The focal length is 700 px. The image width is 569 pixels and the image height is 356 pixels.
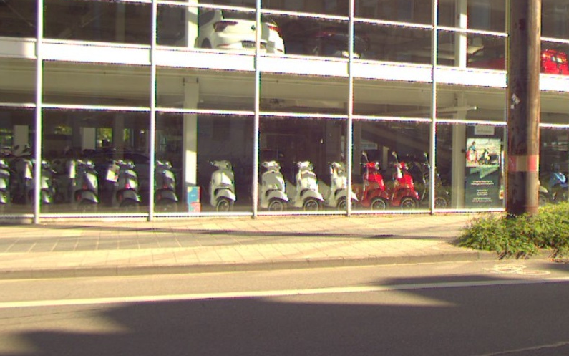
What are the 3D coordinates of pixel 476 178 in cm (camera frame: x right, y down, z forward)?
(473, 2, 1706)

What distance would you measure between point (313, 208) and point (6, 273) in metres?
7.22

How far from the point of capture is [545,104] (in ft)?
59.5

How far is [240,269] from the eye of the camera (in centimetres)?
889

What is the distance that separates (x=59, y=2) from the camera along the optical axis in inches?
996

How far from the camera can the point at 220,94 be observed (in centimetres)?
1739

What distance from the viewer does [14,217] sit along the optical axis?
13.0m

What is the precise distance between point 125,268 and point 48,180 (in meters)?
5.09

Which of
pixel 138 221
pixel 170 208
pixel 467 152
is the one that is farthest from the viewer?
pixel 467 152

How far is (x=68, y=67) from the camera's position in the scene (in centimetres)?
1446

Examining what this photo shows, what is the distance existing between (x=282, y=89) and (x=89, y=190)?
4.64m

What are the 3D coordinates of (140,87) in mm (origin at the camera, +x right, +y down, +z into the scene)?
(-3284, -2002, 16421)

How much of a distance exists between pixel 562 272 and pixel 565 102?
11059 millimetres

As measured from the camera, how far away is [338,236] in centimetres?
1089

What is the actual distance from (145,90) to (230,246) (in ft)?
24.5

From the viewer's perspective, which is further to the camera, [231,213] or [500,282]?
[231,213]

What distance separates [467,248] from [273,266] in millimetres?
3100

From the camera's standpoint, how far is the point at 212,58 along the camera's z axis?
45.7 ft

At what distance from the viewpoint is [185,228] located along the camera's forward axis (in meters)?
11.9

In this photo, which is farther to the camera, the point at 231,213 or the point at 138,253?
the point at 231,213

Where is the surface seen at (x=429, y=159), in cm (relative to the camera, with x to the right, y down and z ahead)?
(323, -40, 1552)

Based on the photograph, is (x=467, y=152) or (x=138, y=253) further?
(x=467, y=152)

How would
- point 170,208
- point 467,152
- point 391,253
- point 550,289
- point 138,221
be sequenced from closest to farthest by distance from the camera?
point 550,289 < point 391,253 < point 138,221 < point 170,208 < point 467,152
